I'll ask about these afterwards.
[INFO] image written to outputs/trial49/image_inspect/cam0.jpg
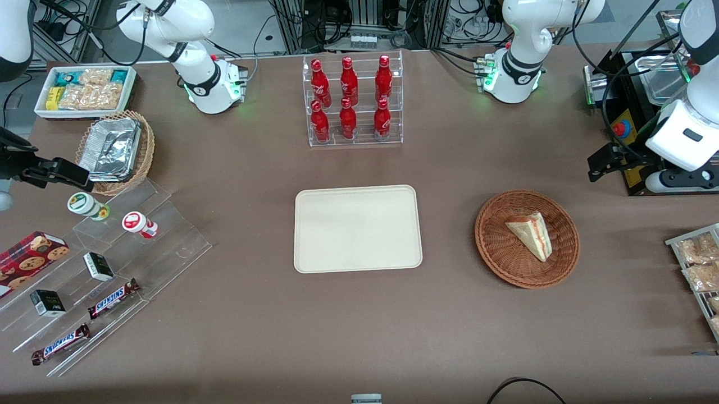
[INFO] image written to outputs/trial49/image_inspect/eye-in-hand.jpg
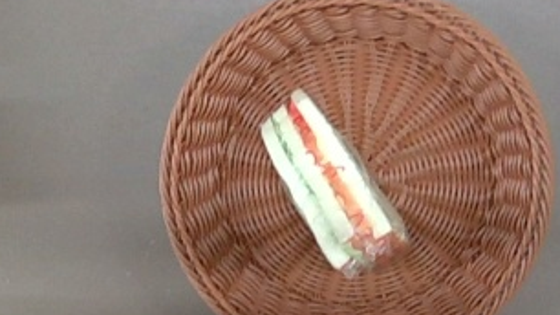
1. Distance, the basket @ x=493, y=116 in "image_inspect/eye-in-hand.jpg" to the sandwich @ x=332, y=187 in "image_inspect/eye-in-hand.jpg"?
147mm
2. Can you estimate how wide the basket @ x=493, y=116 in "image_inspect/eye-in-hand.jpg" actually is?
292mm
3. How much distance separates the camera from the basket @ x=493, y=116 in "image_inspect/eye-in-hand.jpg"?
545mm
